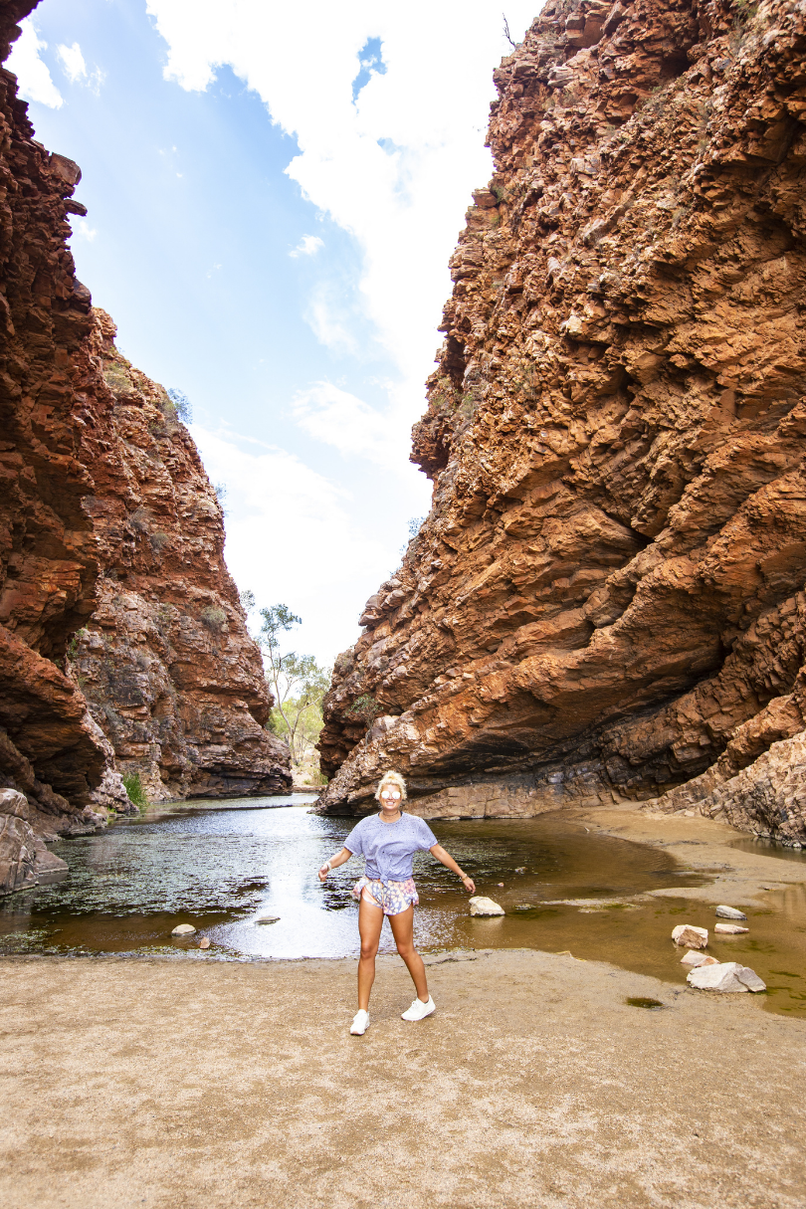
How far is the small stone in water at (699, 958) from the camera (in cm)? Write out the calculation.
Endpoints: (685, 952), (717, 963)
True span ≈ 27.8 cm
Apparent span = √((717 - 685)² + (963 - 952)²) = 34 px
Focal length ≈ 630 px
Depth = focal length · true span / apparent span = 630 · 27.8 / 34 = 515.1 cm
